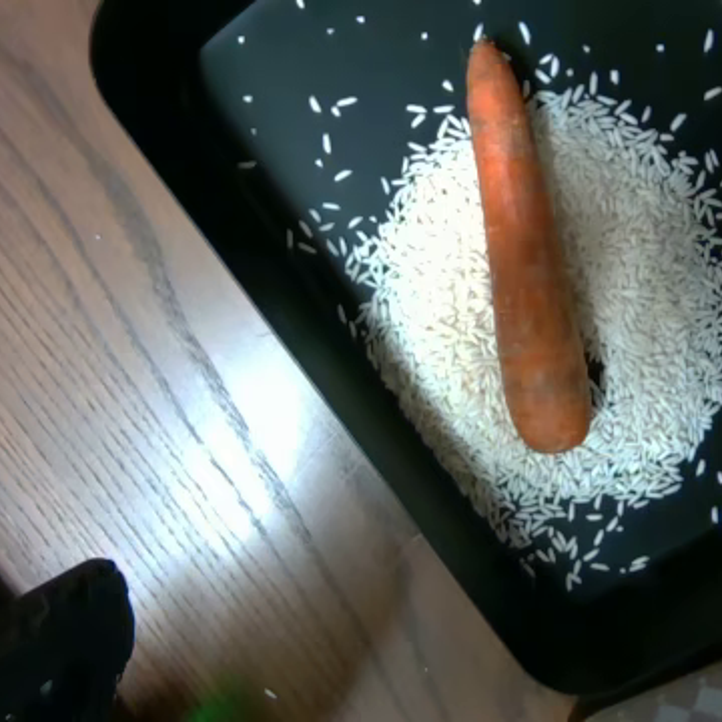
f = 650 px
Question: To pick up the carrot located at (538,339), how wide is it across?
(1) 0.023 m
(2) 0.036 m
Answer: (1)

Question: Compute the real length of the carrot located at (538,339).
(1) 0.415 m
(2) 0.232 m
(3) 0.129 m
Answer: (3)

